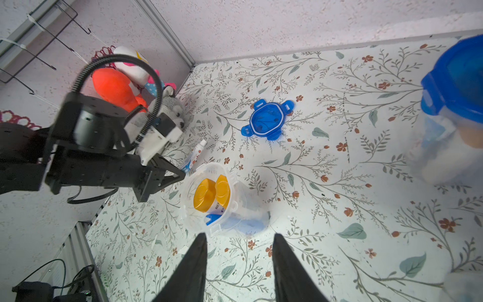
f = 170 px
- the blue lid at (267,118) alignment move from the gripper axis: 6 cm right, 3 cm down
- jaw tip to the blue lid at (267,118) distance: 33 cm
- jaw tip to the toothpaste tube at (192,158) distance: 39 cm
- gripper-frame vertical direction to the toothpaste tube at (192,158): down
